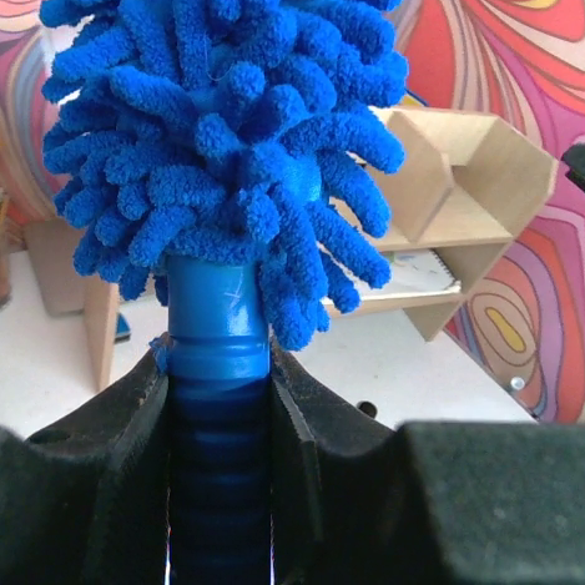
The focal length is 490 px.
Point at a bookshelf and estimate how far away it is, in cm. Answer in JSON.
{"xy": [472, 182], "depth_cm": 75.3}
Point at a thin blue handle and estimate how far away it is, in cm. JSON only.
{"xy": [220, 485], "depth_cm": 10.7}
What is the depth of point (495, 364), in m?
0.910
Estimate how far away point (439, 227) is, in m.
0.668
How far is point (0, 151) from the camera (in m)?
0.738
